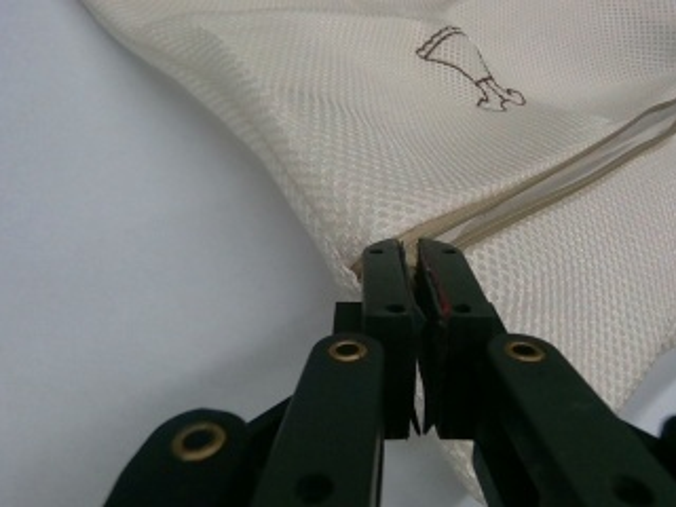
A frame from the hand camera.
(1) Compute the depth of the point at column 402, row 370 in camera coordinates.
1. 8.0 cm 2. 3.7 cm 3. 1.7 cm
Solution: 1
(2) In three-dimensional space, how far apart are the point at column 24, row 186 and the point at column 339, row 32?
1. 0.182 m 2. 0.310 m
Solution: 1
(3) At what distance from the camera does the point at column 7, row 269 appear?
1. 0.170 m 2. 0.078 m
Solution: 1
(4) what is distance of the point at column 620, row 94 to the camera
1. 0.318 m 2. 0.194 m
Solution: 1
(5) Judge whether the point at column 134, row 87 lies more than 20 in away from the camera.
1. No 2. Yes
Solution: 1
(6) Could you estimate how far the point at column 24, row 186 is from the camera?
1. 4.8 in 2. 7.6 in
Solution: 2
